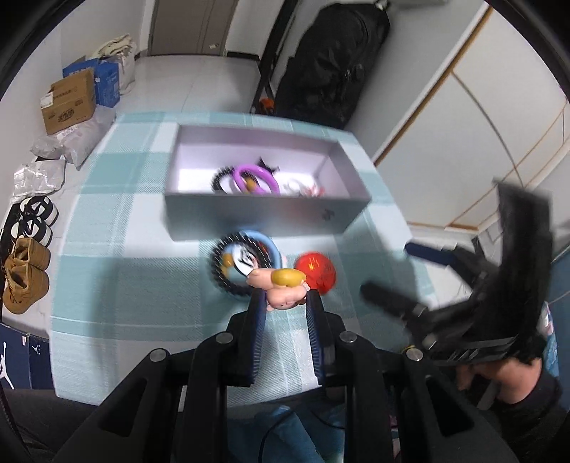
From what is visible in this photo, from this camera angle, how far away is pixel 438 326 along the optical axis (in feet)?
0.33

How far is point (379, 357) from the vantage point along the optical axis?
7.0 cm

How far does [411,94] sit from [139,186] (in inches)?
19.82

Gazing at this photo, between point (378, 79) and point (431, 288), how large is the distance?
1.597 ft

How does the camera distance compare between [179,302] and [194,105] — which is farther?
[194,105]

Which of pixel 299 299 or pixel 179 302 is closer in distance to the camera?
pixel 299 299

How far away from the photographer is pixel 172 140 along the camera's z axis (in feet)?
0.79

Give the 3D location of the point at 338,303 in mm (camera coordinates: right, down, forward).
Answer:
(51, 57, 200)

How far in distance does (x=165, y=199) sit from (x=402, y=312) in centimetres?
17.5

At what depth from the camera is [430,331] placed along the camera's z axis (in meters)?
0.10

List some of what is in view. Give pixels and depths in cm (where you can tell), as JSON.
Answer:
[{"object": "purple ring", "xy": [255, 178]}, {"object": "pink-and-yellow charm", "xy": [285, 287], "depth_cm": 11.3}, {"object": "grey box", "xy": [257, 210], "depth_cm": 17.1}, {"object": "black bead bracelet", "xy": [228, 267]}, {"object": "red badge", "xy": [317, 272], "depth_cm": 20.2}]

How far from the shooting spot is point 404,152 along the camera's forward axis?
45.4cm

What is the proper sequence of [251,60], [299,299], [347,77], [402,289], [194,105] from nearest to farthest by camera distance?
[299,299], [402,289], [347,77], [194,105], [251,60]

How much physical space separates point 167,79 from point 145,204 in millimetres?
1624

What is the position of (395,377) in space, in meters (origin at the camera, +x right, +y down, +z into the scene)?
(0.041, 0.049, 0.062)

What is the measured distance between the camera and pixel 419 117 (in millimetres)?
355

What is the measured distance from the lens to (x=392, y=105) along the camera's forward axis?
1.228 ft

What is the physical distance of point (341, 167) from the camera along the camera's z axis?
234mm
